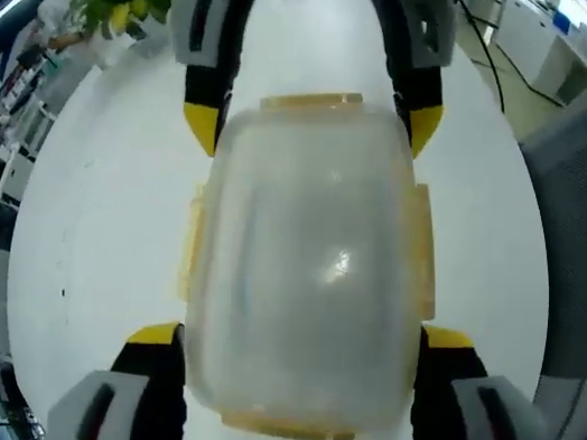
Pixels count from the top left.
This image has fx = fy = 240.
From the viewpoint of this photo, the surface at [236, 100] is 0.24 m away.
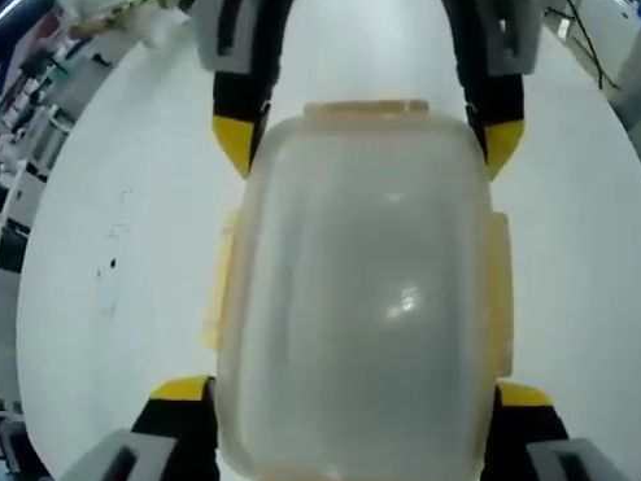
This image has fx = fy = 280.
From the viewpoint of this photo, the surface at [164, 71] is 0.39 m away.
